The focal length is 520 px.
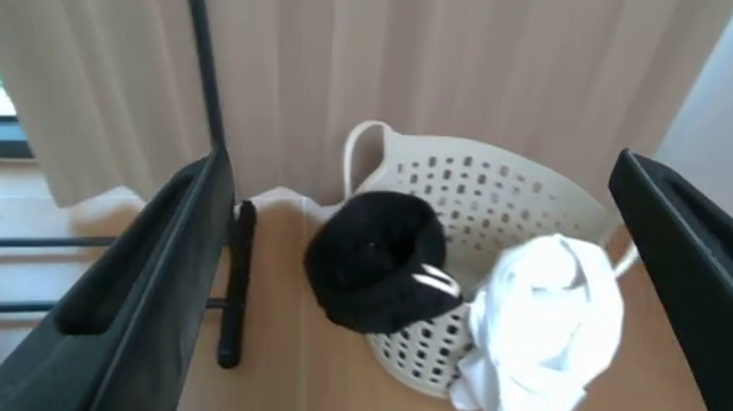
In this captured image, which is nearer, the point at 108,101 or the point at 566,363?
the point at 566,363

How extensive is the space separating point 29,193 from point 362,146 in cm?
78.3

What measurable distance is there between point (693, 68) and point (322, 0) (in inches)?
32.62

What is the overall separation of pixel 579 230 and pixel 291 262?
1.986ft

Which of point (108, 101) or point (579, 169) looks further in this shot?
point (579, 169)

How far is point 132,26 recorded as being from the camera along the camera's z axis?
0.943 metres

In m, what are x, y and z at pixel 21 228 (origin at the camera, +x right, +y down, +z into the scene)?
(-0.752, 0.050, 1.153)

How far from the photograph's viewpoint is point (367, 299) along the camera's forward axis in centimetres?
67.2

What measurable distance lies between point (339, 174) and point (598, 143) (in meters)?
0.647

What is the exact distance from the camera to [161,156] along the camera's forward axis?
1.159m

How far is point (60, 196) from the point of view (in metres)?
1.143

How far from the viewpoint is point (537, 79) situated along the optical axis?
111.1 centimetres

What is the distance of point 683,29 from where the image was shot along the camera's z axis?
1.054 meters

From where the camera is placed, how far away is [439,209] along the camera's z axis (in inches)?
42.45

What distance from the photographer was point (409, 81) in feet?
3.517

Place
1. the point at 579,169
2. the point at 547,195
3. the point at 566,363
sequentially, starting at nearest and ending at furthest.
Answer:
the point at 566,363 < the point at 547,195 < the point at 579,169

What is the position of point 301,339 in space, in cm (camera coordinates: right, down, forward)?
(-12.6, 26.2, 103.1)

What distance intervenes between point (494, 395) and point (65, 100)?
94.9 cm

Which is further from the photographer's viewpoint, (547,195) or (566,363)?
(547,195)

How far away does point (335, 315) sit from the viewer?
705 millimetres

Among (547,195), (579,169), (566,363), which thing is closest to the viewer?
(566,363)

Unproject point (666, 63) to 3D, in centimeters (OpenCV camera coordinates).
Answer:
(66.8, -31.7, 111.5)

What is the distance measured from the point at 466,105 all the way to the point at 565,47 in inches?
9.23
